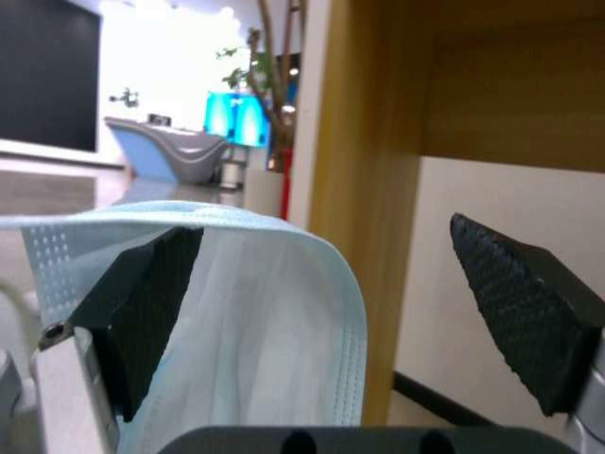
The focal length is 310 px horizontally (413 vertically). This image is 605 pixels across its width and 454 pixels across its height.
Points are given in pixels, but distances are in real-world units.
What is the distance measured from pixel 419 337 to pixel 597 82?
0.681 meters

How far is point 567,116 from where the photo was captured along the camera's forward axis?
525 millimetres

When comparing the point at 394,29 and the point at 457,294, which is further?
the point at 457,294

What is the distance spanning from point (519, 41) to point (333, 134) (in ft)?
1.370

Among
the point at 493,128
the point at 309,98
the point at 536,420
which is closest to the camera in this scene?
the point at 309,98

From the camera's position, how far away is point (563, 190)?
0.755 meters

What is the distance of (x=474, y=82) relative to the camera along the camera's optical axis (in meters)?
0.602

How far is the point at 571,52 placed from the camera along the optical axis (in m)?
0.505

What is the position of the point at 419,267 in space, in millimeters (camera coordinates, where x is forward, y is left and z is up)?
(986, -379, -97)

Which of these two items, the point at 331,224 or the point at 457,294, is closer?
the point at 331,224

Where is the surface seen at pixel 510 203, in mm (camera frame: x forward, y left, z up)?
(825, -570, 47)

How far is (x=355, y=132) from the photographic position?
0.432 meters

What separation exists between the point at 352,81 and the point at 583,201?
707mm

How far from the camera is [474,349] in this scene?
0.892 metres

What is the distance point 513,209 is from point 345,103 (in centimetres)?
67.8

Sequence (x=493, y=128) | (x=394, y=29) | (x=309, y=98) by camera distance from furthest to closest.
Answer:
(x=493, y=128), (x=394, y=29), (x=309, y=98)

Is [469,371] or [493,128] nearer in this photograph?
[493,128]

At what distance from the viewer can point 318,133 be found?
1.249 feet

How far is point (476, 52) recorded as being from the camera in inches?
23.28

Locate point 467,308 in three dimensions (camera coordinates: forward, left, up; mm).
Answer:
(901, -491, -182)

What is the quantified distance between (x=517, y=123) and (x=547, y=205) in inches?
12.59

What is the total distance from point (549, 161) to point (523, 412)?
1.832 feet

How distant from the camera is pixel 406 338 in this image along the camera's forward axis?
102.0 centimetres
